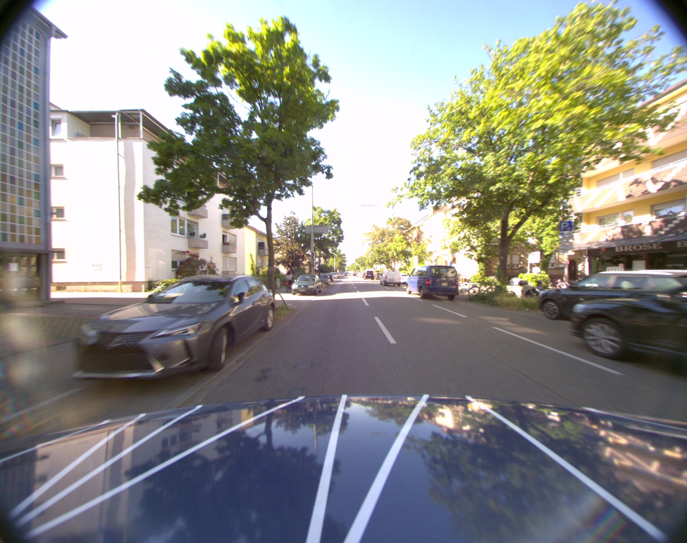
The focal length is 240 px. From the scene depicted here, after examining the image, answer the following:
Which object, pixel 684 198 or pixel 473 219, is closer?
pixel 473 219

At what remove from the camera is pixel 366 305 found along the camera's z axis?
11.4 meters

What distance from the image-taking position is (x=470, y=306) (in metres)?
11.3

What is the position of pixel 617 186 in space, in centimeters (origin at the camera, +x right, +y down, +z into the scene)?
(1775, -569, 1567)

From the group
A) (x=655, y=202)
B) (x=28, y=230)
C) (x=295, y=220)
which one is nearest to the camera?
(x=28, y=230)

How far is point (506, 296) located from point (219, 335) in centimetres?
1172

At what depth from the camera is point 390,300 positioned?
12.8 m

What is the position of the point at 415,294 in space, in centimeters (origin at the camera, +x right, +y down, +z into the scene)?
(485, 141, 1663)

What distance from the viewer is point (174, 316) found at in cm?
380

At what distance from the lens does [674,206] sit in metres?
15.1

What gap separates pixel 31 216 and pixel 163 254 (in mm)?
7990

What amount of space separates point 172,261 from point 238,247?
11.5 metres

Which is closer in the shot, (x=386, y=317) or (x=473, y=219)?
(x=386, y=317)

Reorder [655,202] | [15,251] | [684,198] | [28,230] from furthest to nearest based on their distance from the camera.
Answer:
[655,202], [684,198], [28,230], [15,251]

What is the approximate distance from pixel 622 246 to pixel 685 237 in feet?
8.10

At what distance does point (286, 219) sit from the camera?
1493 inches

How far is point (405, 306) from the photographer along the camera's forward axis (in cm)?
1088

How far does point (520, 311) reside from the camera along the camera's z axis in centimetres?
978

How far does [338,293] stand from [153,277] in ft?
43.1

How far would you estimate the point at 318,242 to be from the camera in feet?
85.9

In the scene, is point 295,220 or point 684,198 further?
point 295,220

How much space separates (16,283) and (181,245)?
10812mm

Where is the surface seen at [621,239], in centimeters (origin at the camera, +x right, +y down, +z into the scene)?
(1760, -220, 1532)
